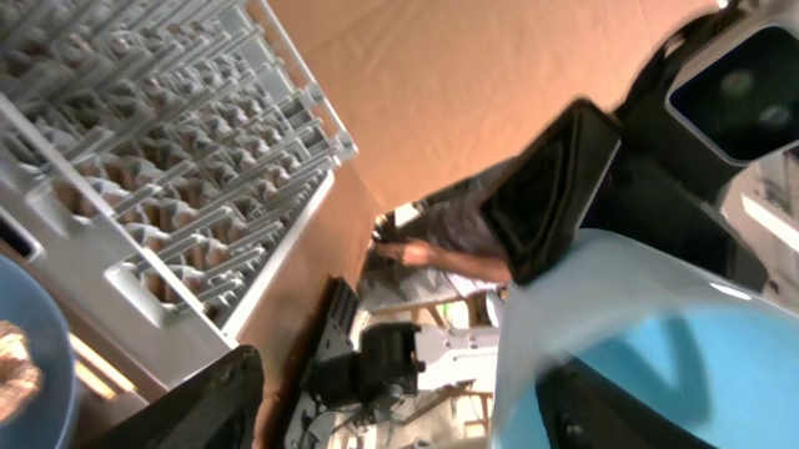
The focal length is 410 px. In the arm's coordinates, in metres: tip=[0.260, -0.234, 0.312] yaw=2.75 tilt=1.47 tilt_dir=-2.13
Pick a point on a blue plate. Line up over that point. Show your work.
Blue plate: pixel (38, 429)
Where the gripper would land: (398, 368)
Error right in the image ≈ 0.030 m, after correcting for the viewing angle (in raw pixels, the point is left of the landing spot)
Error up in the image ≈ 0.066 m, after correcting for the viewing angle (in raw pixels, the point is below the landing spot)
Image right, in the arm's axes = (cos(yaw), sin(yaw)) = (cos(2.75), sin(2.75)) = (-0.924, 0.382)
Image up, in the arm's axes = (-sin(yaw), cos(yaw)) = (-0.382, -0.924)
Move = error right × image right + error up × image up = 0.030 × (-0.924, 0.382) + 0.066 × (-0.382, -0.924) = (-0.053, -0.050) m
New position = tip + move = (0.260, -0.234) + (-0.053, -0.050) = (0.207, -0.284) m
Length of the move = √((-0.053)² + (-0.050)²) = 0.073 m
Lined up already (within 0.02 m)? 0.073 ≥ 0.02, so no
